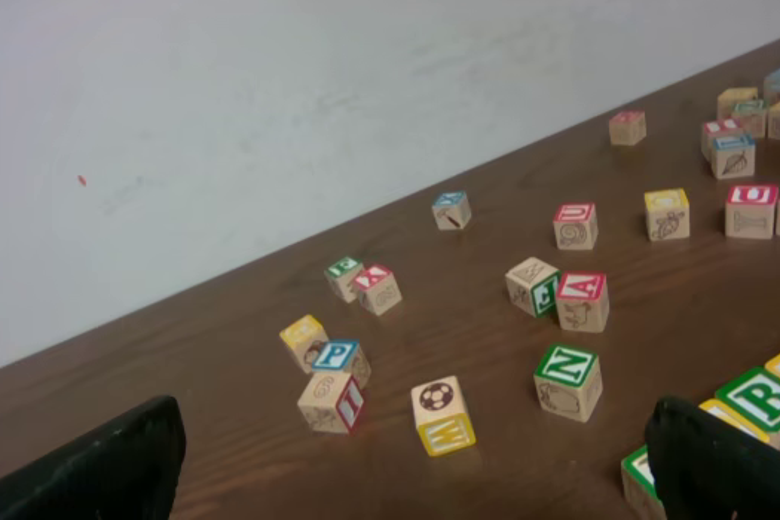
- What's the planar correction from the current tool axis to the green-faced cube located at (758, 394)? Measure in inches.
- right by 6.6 inches, then down by 3.5 inches
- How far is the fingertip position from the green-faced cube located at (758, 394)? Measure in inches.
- 8.5 inches
